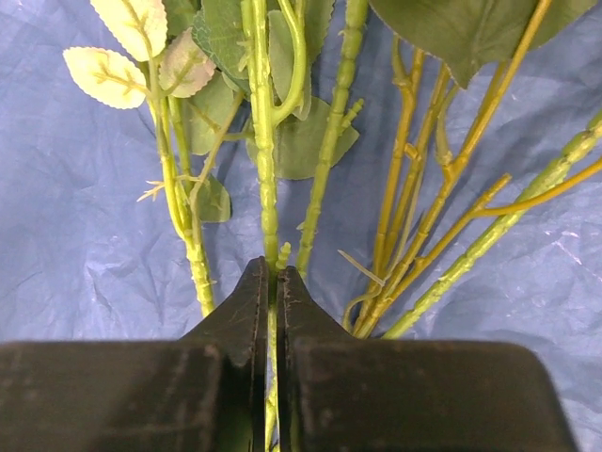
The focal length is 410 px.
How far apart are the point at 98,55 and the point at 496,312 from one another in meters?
0.166

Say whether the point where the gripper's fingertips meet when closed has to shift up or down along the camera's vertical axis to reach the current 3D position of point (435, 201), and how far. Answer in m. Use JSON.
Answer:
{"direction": "up", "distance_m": 0.025}

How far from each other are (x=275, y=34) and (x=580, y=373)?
0.151m

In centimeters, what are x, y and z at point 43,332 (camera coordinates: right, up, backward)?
(-12.4, -5.1, -18.9)

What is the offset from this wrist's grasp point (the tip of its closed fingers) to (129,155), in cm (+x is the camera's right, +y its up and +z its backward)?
(-6.3, 4.7, -2.0)

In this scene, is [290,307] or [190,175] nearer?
[290,307]

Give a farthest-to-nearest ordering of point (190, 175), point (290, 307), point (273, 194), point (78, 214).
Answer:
1. point (78, 214)
2. point (190, 175)
3. point (273, 194)
4. point (290, 307)

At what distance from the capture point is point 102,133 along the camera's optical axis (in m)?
0.169

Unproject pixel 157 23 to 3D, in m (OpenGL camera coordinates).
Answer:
(-0.047, 0.066, -0.130)

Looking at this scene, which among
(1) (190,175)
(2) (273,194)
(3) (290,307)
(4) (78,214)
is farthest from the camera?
(4) (78,214)

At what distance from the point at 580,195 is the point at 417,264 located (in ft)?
0.185

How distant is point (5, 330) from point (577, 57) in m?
0.259

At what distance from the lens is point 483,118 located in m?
0.117

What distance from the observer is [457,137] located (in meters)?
0.136

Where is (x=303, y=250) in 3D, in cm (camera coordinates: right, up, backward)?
(0.1, -0.9, -15.2)

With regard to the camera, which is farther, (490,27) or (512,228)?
(512,228)

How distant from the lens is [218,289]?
0.172 meters

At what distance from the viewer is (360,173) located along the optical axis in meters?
0.148

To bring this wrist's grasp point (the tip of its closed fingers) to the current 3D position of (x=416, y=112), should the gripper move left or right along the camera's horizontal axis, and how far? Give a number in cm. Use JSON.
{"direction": "right", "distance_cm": 4.7}

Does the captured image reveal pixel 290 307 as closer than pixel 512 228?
Yes

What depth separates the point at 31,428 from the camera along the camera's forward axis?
0.029 meters

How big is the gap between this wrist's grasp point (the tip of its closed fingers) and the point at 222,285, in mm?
33

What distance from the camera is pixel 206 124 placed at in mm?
148

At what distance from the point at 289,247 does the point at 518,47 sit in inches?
3.64

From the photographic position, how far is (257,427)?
6.5 centimetres

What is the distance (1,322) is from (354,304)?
17.0cm

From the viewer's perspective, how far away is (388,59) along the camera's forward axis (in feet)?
0.445
